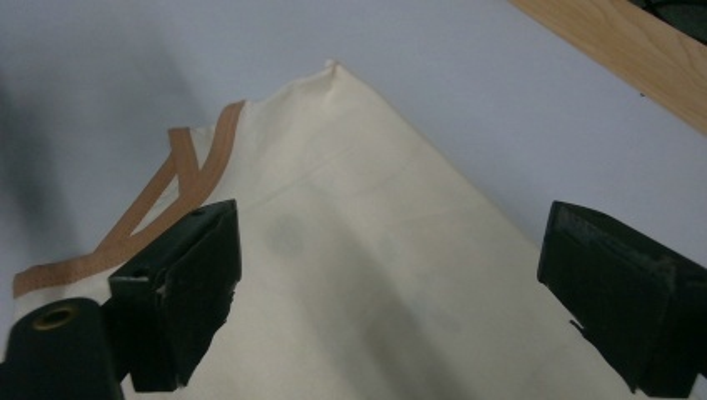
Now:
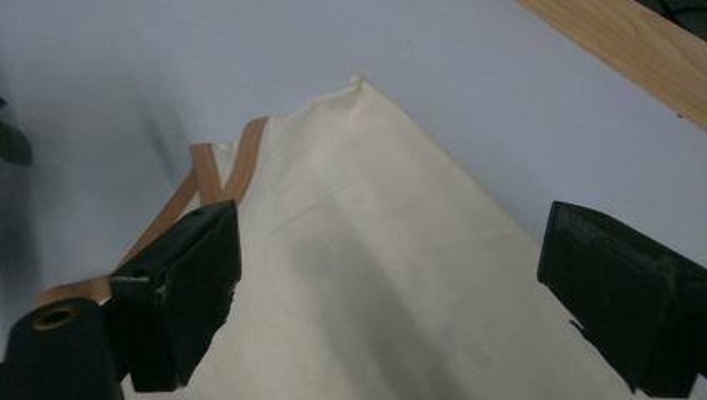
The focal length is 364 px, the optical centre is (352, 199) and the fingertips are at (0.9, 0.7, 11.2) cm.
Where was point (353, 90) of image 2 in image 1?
[327, 74]
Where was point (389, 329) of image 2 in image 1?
[363, 299]
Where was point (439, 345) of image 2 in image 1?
[410, 313]
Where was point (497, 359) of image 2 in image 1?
[466, 325]
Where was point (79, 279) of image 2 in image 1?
[59, 258]
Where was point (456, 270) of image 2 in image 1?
[427, 243]
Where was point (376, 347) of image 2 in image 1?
[350, 316]
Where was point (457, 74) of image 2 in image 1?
[432, 58]
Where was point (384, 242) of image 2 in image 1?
[357, 218]
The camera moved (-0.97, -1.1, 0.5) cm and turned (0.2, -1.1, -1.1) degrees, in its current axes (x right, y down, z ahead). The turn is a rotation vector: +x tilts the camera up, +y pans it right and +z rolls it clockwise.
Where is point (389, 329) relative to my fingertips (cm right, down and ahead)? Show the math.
Match in image 1: (363, 299)
Lens distortion: small
Without the rotation = (363, 299) rotated by (-0.2, 1.1, 1.1) degrees = (368, 301)
Disparity in y = 301 − 329 = -28 px
Pixels from centre = 301 − 199 = 102 px
Depth = (focal length × move down − pixels from centre × move ahead) / disparity = (364 × (-1.1) − 102 × 0.5) / (-28) = (-400.4 − 51) / (-28) = -451.4 / (-28) = 16.1 cm
Right of the camera = (x − centre x) × depth / focal length = (389 − 352) × 16.1 / 364 = 1.6 cm
Down from the camera = (y − centre y) × depth / focal length = (329 − 199) × 16.1 / 364 = 5.8 cm
From the fingertips = (right, down, depth) − fingertips = (1.6, 5.8, 16.1) − (0.9, 0.7, 11.2) = (0.7, 5.1, 4.9) cm
Between the fingers? no
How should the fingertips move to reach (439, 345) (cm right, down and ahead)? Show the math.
Match in image 1: (410, 313)
Lens distortion: small
Without the rotation = (410, 313) rotated by (-0.2, 1.1, 1.1) degrees = (415, 316)
Disparity in y = 316 − 345 = -29 px
Pixels from centre = 316 − 199 = 117 px
Depth = (focal length × move down − pixels from centre × move ahead) / disparity = (364 × (-1.1) − 117 × 0.5) / (-29) = (-400.4 − 58.5) / (-29) = -458.9 / (-29) = 15.8 cm
Right of the camera = (x − centre x) × depth / focal length = (439 − 352) × 15.8 / 364 = 3.8 cm
Down from the camera = (y − centre y) × depth / focal length = (345 − 199) × 15.8 / 364 = 6.3 cm
From the fingertips = (right, down, depth) − fingertips = (3.8, 6.3, 15.8) − (0.9, 0.7, 11.2) = (2.9, 5.6, 4.6) cm
Between the fingers? no
